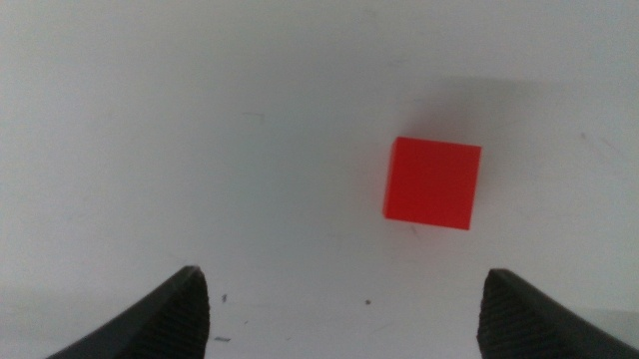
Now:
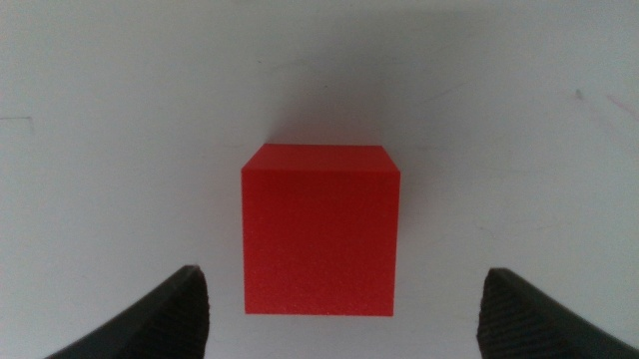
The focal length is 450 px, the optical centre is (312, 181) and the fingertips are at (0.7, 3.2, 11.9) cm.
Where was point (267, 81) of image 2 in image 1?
[400, 108]
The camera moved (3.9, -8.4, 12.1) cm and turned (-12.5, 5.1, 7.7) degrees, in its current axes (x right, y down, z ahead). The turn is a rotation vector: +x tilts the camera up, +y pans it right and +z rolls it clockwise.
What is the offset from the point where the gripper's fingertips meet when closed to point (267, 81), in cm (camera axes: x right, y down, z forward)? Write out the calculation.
Same point in image 1: (400, 108)
Lens distortion: small
With the camera's turn undone = (400, 108) rotated by (12.5, -5.1, -7.7) degrees = (345, -6)
Disparity in y = -6 − 81 = -87 px
Pixels from centre = -6 − 181 = -187 px
Depth = (focal length × move down − pixels from centre × move ahead) / disparity = (450 × (-8.4) − (-187) × 12.1) / (-87) = (-3780 − (-2262.7)) / (-87) = -1517.3 / (-87) = 17.4 cm
Right of the camera = (x − centre x) × depth / focal length = (267 − 312) × 17.4 / 450 = -1.7 cm
Down from the camera = (y − centre y) × depth / focal length = (81 − 181) × 17.4 / 450 = -3.9 cm
Offset = (right, down, depth) − fingertips = (-1.7, -3.9, 17.4) − (0.7, 3.2, 11.9) = (-2.4, -7.1, 5.5) cm
Between the fingers? no
